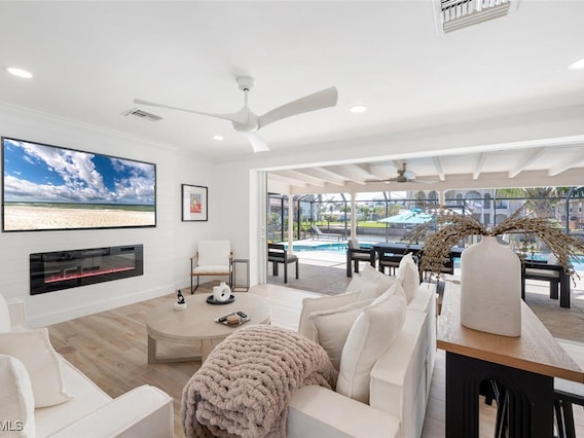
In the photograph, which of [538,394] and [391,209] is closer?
[538,394]

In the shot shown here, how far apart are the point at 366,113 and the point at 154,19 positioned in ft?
7.33

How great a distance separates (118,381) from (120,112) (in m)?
2.71

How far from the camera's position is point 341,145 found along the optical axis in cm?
422

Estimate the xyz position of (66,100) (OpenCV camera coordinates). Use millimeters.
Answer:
(-2284, -1199, 2695)

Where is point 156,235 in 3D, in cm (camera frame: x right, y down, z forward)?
(-218, 27, 434)

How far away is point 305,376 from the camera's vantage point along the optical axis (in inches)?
43.8

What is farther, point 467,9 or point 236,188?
point 236,188

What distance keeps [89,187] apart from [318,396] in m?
3.81

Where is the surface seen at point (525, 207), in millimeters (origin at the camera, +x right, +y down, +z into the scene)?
(1156, -59, 1426)

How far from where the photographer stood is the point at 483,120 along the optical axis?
3.30 meters

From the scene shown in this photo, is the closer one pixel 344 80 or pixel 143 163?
pixel 344 80

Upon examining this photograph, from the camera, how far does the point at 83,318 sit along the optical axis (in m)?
3.35

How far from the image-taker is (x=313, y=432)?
982 millimetres

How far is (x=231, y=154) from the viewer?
516cm

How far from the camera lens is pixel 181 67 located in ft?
6.94

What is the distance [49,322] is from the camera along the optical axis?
10.2ft

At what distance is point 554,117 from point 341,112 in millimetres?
2180

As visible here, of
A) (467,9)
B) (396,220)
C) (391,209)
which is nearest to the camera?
(467,9)

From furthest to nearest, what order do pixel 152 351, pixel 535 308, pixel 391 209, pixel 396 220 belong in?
pixel 391 209 > pixel 396 220 > pixel 535 308 > pixel 152 351

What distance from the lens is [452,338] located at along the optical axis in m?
1.29

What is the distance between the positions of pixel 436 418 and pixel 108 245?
13.3 ft

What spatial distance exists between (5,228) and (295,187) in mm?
6948
